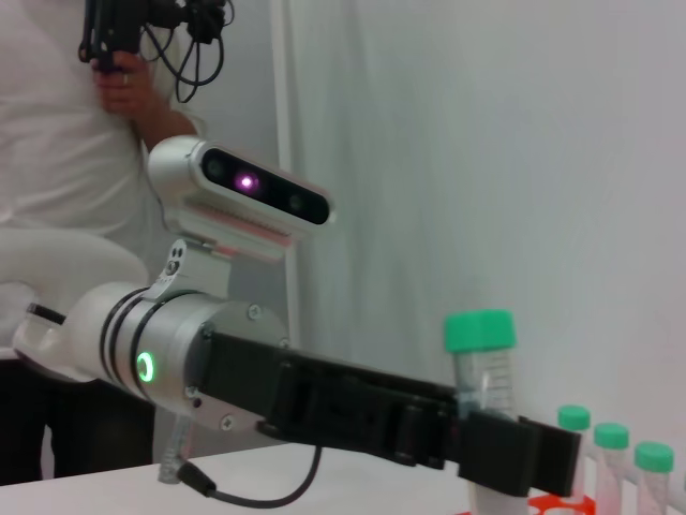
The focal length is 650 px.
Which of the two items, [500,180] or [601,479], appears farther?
[500,180]

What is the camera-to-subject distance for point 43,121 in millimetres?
886

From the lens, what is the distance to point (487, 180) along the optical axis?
85.9 centimetres

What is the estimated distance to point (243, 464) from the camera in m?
0.67

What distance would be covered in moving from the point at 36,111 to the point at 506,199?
2.077ft

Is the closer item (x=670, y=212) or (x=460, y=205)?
(x=670, y=212)

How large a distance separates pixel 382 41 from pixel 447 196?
35.6cm

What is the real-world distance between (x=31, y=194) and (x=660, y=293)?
2.570 ft

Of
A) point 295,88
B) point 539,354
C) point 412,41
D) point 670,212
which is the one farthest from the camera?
point 295,88

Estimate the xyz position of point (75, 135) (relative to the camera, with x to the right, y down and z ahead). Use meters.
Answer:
(-0.380, -0.171, 0.905)

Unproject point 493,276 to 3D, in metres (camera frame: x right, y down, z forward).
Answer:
(0.189, 0.022, 0.858)

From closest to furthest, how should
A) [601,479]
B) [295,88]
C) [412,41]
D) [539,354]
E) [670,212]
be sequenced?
[601,479], [670,212], [539,354], [412,41], [295,88]

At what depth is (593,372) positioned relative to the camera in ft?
2.26

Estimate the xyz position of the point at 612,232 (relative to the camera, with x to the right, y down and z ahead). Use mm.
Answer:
(261, -27, 651)

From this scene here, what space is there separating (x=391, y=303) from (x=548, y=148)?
1.660 feet

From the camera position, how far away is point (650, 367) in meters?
0.61

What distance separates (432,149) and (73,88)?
519 mm

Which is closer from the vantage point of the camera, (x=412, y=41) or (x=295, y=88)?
(x=412, y=41)

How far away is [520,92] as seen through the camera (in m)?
0.78

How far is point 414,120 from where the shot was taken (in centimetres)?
105.1

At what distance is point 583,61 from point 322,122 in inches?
34.29

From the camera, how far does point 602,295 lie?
66.9 cm

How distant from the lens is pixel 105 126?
92.6cm
